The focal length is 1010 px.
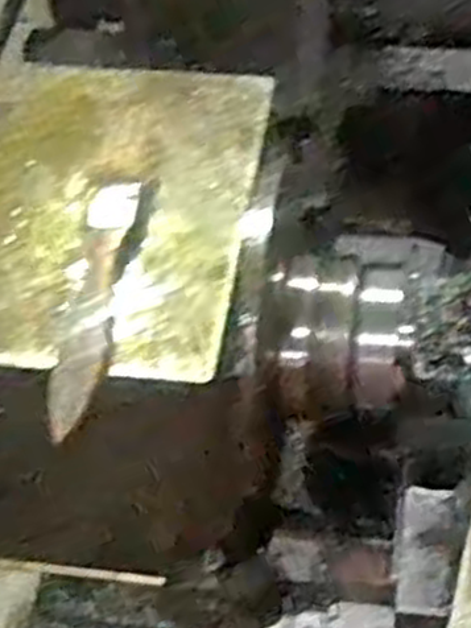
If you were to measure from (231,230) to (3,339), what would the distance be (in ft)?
0.31

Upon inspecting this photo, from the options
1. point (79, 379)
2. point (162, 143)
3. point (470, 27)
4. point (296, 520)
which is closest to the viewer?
point (79, 379)

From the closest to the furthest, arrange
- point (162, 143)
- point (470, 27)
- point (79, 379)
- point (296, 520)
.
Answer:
point (79, 379) → point (162, 143) → point (296, 520) → point (470, 27)

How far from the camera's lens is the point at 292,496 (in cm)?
51.3

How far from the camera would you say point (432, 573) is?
472 mm

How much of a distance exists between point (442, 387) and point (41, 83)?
250 mm

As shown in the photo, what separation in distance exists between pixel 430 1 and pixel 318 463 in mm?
311

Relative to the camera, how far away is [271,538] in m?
0.51

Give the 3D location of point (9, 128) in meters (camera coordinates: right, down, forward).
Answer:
(-0.094, -0.076, 0.434)

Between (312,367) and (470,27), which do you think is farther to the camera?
(470,27)

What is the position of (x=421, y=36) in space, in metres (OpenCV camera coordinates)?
(0.119, -0.175, 0.662)

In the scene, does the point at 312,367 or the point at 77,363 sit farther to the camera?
the point at 312,367

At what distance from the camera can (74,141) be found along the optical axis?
0.42m

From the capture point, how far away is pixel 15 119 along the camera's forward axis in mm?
435

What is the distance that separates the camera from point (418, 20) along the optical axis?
0.65 meters

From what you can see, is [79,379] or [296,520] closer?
[79,379]

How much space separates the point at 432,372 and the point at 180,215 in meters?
0.19

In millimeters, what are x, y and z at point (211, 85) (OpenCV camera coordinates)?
(-10, -97, 443)

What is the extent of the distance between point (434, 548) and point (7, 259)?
0.787 feet

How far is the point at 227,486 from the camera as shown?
1.675 ft

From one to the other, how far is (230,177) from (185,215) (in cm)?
2.7

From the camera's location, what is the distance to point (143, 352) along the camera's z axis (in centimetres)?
36.5

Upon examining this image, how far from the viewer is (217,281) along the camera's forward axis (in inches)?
15.02
